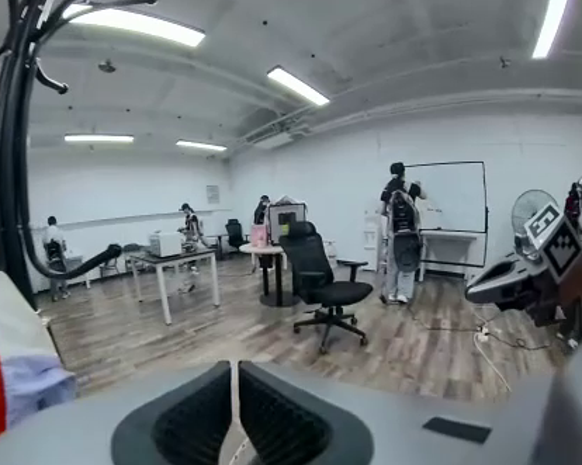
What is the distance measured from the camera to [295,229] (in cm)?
217.1

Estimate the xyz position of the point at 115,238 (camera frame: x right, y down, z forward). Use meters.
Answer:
(-3.872, 0.015, 3.703)

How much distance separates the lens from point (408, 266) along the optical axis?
252.6 centimetres

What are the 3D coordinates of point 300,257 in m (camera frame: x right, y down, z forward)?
(0.091, 0.238, 2.036)

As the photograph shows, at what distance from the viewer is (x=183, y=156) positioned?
16.603 feet

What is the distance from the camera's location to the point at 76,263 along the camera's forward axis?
2.950 m

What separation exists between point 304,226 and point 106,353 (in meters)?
2.299

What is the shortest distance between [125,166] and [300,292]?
4.785 metres

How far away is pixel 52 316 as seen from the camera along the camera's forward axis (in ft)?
5.218

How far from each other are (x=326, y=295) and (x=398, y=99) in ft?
11.814

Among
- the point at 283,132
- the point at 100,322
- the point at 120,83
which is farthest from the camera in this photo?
the point at 283,132

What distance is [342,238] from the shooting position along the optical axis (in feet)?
14.274

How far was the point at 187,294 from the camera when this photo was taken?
284.5cm

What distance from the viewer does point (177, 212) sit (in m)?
4.980

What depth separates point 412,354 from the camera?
1498mm

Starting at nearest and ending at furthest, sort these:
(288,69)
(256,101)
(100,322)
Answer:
(100,322) < (288,69) < (256,101)

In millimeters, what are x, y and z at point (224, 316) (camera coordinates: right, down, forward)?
(-723, 953, 2169)

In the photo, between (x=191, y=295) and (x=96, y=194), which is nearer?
(x=191, y=295)

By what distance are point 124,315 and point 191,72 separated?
3.583m

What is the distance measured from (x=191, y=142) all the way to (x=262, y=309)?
3542mm

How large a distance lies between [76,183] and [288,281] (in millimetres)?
4786

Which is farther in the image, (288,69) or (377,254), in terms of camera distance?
(377,254)

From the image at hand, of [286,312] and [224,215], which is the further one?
[224,215]
